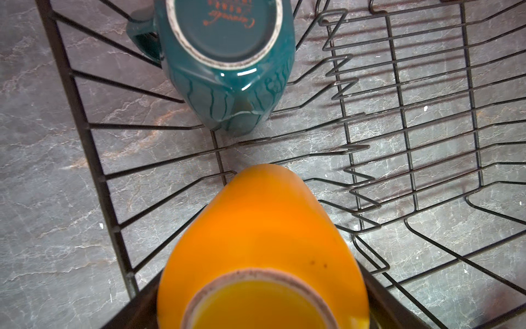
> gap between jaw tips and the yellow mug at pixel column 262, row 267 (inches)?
It's 1.7 inches.
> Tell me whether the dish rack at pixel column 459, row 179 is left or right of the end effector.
For the dish rack at pixel column 459, row 179, it's right.
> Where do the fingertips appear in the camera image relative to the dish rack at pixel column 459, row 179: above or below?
In the camera image, the fingertips are below the dish rack at pixel column 459, row 179.
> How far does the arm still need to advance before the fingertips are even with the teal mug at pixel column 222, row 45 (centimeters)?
I'd say 2.6 centimeters.
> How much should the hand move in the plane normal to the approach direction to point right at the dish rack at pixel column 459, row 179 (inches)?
To center the dish rack at pixel column 459, row 179 on the tool axis, the gripper moves 11.6 inches to the right and 2.2 inches down.
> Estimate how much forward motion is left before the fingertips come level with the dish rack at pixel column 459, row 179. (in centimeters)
Approximately 17.1 centimeters.
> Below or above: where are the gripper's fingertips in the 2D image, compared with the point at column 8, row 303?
In the 2D image, the gripper's fingertips are above the point at column 8, row 303.
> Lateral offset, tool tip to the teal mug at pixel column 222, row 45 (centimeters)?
For the teal mug at pixel column 222, row 45: 1.6 centimeters to the left.
